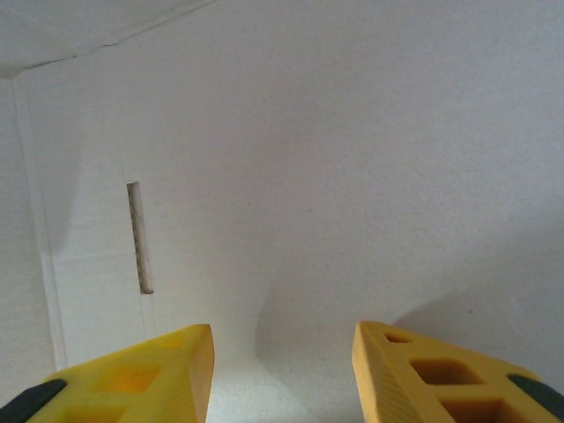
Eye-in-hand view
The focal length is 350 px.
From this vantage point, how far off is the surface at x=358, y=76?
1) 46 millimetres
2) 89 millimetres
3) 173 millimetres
2)
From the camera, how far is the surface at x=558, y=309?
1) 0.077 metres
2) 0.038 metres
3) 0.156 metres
1)
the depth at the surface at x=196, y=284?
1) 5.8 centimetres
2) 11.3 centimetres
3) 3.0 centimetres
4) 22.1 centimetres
2)
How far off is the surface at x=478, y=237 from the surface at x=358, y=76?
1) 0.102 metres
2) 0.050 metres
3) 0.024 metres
2)
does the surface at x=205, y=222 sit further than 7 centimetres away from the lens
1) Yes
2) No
1)
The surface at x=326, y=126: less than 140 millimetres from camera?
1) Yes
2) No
1)
